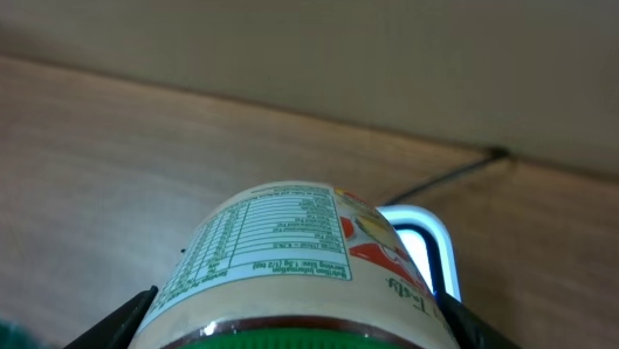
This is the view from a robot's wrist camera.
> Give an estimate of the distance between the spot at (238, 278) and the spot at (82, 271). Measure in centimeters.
32.0cm
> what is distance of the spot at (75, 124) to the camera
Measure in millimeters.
401mm
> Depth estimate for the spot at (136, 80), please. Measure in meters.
0.416m
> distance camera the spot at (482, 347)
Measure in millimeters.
68mm
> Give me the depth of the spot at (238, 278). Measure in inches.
2.6in
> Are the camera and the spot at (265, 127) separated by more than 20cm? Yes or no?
Yes
